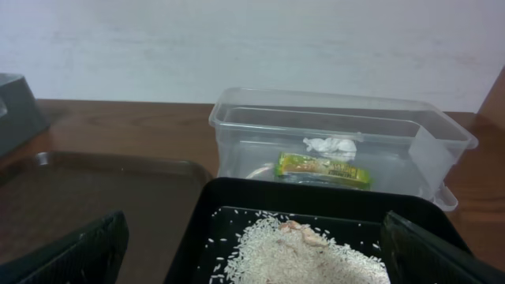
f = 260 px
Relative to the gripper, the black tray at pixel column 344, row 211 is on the right.
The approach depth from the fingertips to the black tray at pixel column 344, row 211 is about 175 millimetres.
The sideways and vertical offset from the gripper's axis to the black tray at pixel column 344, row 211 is 113 millimetres right and 136 millimetres down.
